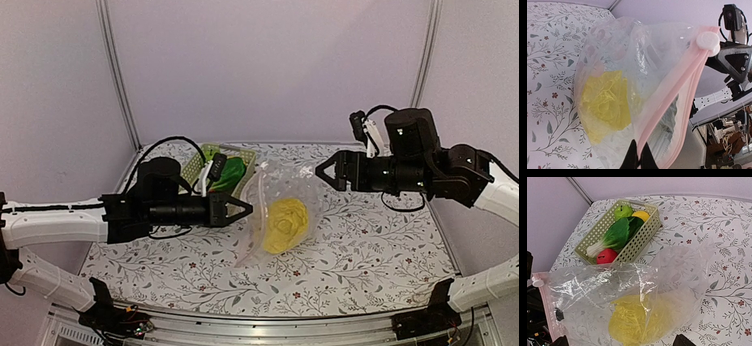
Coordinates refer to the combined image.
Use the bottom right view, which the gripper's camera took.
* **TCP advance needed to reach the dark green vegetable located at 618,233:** 14 inches
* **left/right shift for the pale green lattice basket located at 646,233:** Right: 4 inches
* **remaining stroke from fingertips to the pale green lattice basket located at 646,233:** 16 inches
